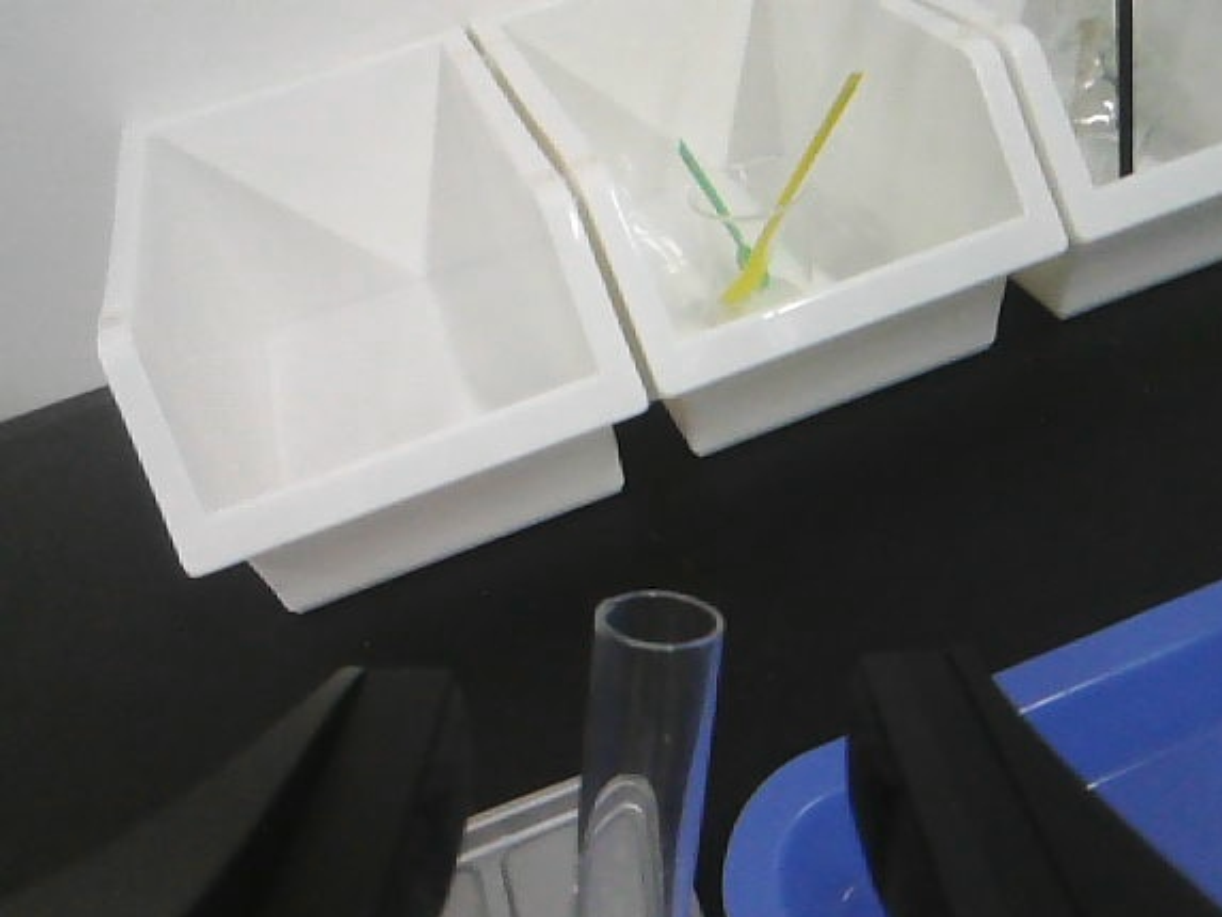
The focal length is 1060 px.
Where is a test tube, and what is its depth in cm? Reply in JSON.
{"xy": [655, 638], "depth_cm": 15.6}
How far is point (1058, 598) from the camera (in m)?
0.335
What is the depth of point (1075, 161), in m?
0.374
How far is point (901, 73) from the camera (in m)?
0.409
